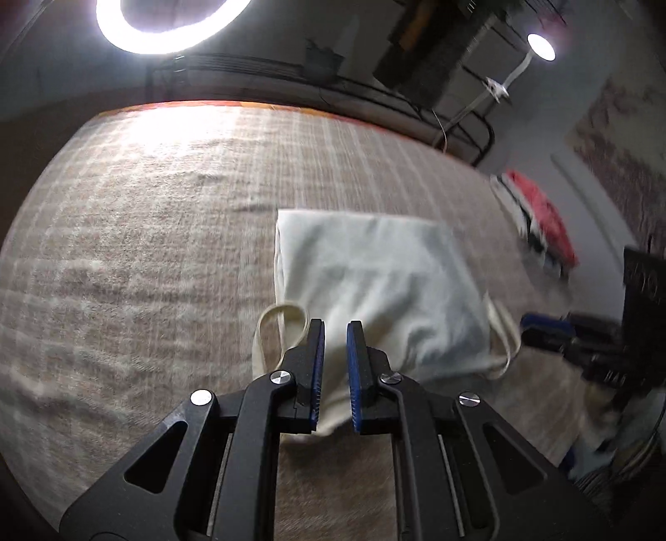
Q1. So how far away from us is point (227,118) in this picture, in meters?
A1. 0.306 m

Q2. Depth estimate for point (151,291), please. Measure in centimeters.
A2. 15.9 cm

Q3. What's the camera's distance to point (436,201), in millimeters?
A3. 351 mm

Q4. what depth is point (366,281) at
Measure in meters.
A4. 0.202 m

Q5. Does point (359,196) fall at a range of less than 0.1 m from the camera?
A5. no

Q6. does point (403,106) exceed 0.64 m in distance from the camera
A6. yes

